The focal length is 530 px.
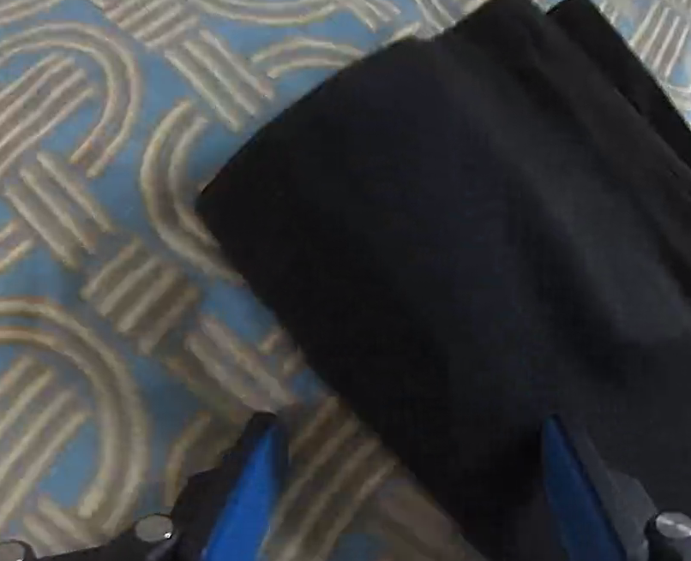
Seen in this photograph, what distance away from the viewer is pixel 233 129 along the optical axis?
13.4 centimetres

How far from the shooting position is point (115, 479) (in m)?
0.103

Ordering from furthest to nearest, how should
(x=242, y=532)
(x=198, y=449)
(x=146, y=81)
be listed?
(x=146, y=81) → (x=198, y=449) → (x=242, y=532)

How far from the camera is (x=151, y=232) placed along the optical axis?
0.122 meters

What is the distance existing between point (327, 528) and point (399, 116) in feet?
0.336

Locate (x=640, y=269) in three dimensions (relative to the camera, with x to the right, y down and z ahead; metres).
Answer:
(0.084, -0.004, 0.135)

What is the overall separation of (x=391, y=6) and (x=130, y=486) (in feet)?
0.524

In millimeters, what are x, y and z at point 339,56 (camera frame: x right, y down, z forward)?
(-3, -67, 149)

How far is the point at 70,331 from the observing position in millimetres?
110

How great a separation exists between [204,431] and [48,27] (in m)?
0.125

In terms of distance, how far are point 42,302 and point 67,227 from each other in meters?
0.019

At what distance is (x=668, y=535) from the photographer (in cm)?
6.2

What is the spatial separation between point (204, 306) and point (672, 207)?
5.57 inches

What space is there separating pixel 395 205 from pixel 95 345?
0.253 feet

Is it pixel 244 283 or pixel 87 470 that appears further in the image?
pixel 244 283

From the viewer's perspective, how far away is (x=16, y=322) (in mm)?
106

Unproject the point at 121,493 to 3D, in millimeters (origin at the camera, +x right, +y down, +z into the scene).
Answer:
(-50, 45, 102)

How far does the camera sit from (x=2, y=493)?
0.093m

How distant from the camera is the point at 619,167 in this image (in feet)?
0.482

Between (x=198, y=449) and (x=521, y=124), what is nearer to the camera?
(x=198, y=449)

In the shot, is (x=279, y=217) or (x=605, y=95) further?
(x=605, y=95)

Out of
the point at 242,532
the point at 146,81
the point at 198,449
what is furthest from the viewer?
the point at 146,81

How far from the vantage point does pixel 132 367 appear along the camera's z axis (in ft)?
0.367
